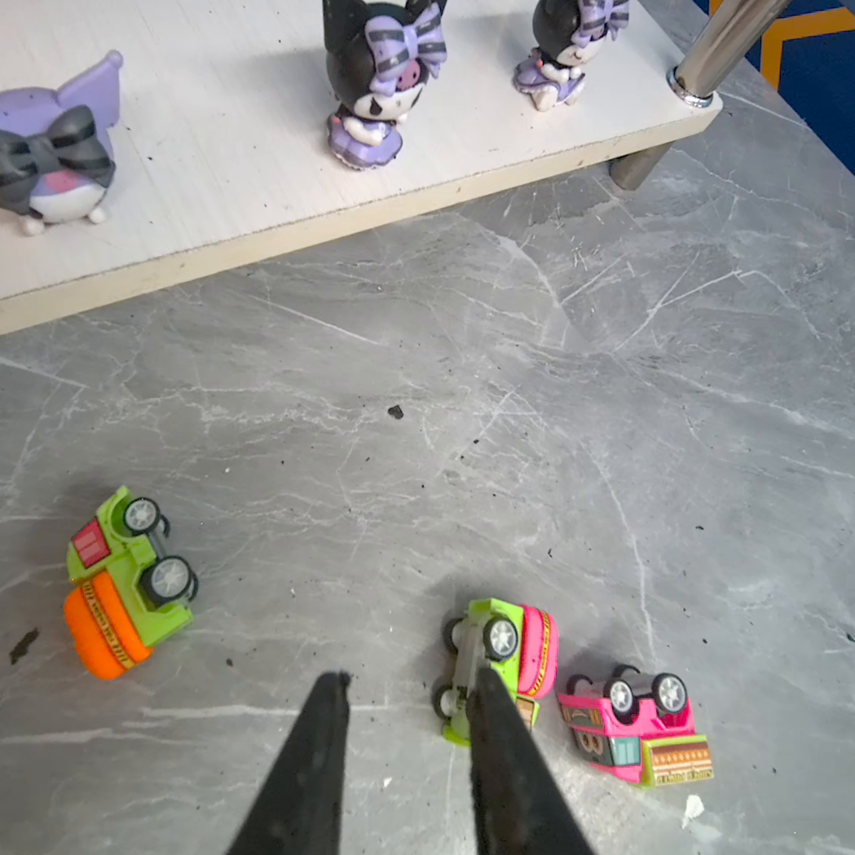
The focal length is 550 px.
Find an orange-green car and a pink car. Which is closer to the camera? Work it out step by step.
Orange-green car: at (125, 582), depth ≈ 17.6 cm
Pink car: at (637, 722), depth ≈ 20.1 cm
Compare the depths: 17.6 < 20.1
Closer to the camera: orange-green car
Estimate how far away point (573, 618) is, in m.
0.239
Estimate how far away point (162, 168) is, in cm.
19.5
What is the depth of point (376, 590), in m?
0.220
